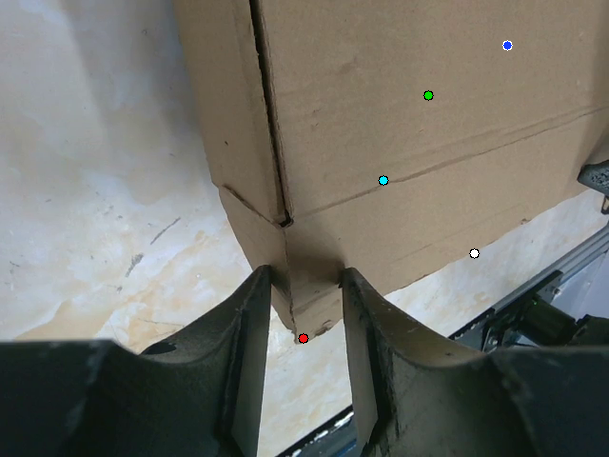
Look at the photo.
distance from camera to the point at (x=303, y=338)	15.6 cm
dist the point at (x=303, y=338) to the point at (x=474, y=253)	30.6 cm
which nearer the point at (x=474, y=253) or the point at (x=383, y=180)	The point at (x=383, y=180)
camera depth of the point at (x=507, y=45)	15.0 cm
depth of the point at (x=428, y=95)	13.6 cm
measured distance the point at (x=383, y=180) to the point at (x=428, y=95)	3.5 cm
